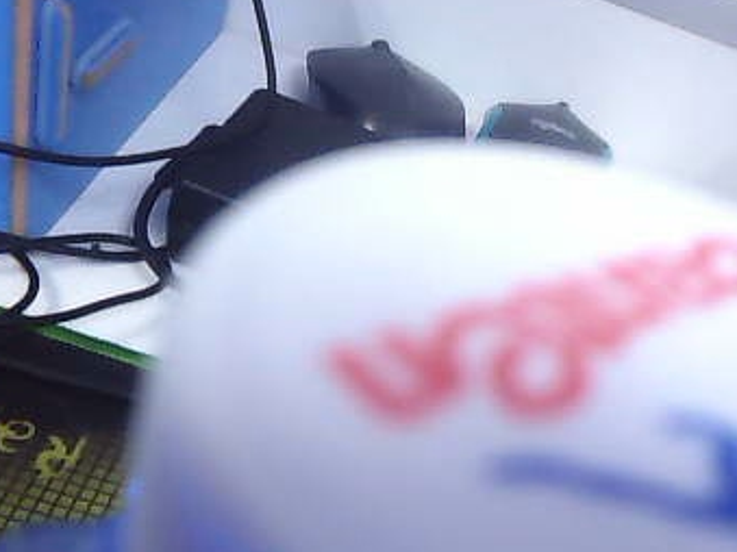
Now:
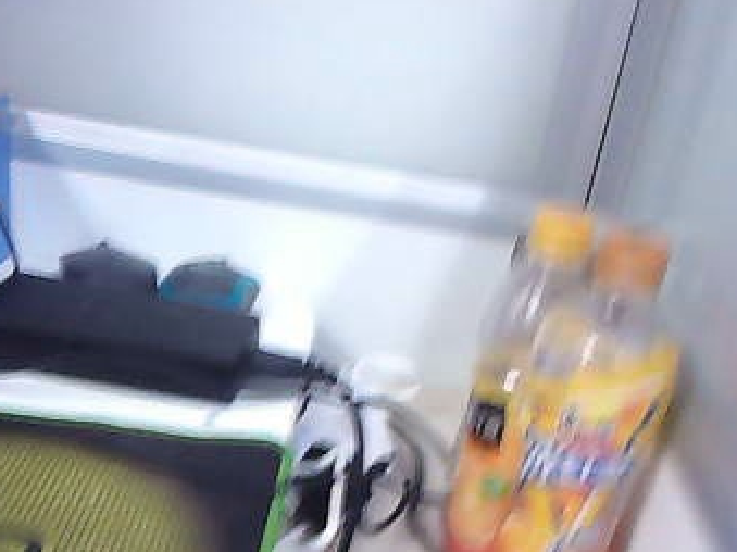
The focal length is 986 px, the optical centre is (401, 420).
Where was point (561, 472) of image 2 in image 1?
out of view
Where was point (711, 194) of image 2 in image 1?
out of view
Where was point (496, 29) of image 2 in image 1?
out of view
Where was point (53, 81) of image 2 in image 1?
out of view
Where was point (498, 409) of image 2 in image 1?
out of view
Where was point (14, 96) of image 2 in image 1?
out of view
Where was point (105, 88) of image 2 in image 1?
out of view
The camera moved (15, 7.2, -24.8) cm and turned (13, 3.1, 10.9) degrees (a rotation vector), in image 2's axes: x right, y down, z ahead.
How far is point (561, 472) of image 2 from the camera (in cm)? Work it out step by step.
Same point in image 1: out of view, so can't triangulate
Depth ≈ 46.2 cm
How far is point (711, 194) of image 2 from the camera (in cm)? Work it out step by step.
Same point in image 1: out of view, so can't triangulate
Depth ≈ 48.7 cm
